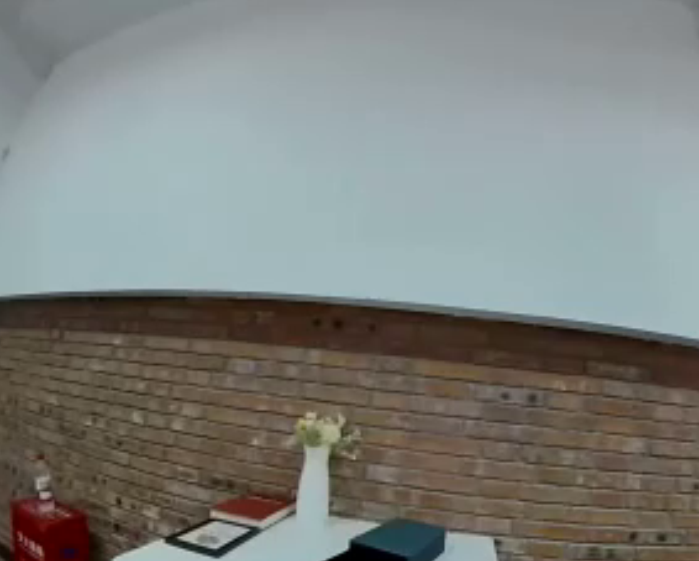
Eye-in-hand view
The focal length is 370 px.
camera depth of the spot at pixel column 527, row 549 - 82.5 cm
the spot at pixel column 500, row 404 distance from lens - 101.7 cm
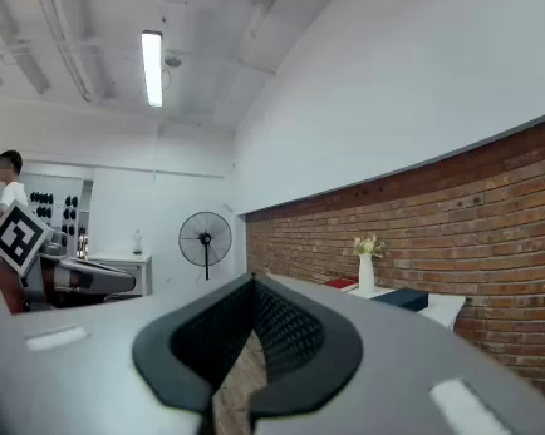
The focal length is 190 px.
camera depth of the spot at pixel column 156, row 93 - 180.3 cm
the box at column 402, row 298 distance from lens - 75.0 cm
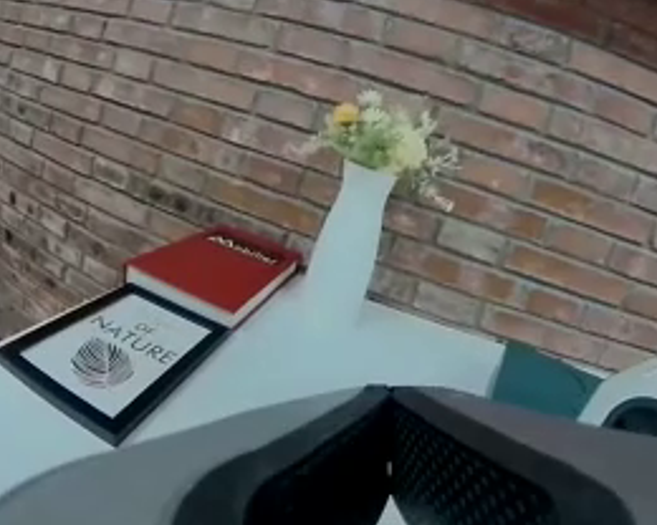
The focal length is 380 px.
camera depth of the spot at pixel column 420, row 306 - 66.4 cm
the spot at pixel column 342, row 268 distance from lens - 54.1 cm
